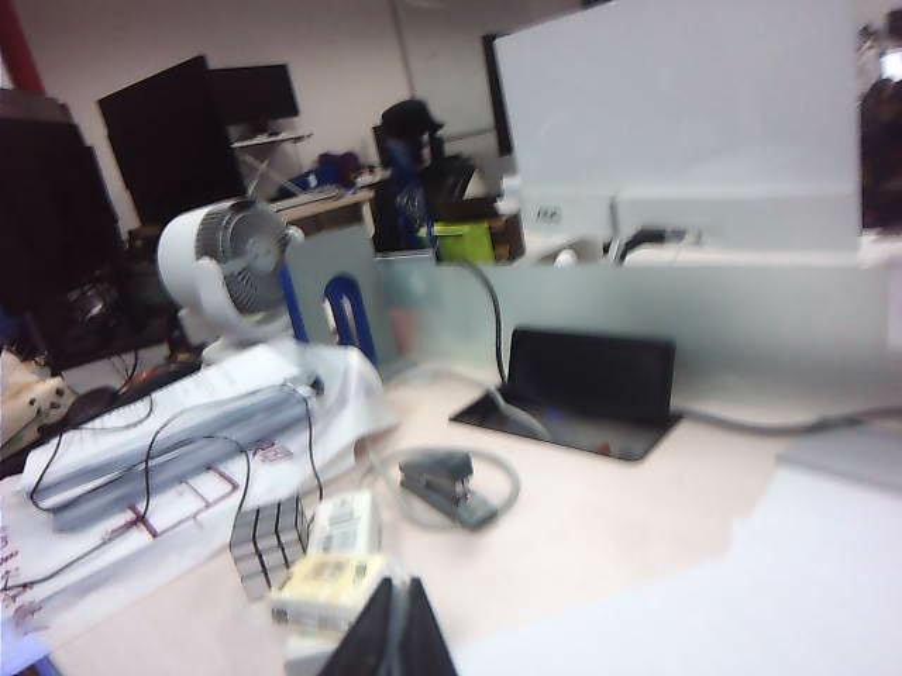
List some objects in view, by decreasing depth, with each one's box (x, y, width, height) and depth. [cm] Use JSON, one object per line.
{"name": "black computer monitor", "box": [209, 65, 90, 60], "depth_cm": 380.5}
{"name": "black cap", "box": [382, 99, 62, 40], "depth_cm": 228.3}
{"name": "black computer monitor", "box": [99, 56, 146, 169], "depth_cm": 156.4}
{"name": "black computer monitor", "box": [0, 115, 123, 200], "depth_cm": 120.1}
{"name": "green box", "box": [434, 221, 61, 41], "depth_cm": 114.7}
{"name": "white desk fan", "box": [158, 199, 145, 162], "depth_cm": 102.3}
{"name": "black cable", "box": [674, 406, 228, 31], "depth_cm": 60.9}
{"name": "gray stapler", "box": [399, 451, 99, 79], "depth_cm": 60.2}
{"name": "white paper sheet", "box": [455, 466, 447, 210], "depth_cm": 44.4}

